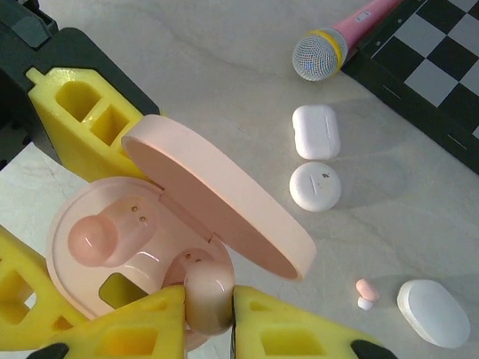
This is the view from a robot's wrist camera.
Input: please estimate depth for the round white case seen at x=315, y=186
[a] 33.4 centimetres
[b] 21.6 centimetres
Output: a
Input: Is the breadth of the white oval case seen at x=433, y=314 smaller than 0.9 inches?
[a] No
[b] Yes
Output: a
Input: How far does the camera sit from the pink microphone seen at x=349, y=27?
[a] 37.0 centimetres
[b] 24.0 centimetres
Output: a
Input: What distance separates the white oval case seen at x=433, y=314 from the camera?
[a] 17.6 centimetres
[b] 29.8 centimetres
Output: b
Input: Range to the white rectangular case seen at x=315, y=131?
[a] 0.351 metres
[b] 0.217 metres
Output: a
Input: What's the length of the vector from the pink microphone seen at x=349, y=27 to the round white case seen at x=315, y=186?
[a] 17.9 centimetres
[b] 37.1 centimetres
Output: a
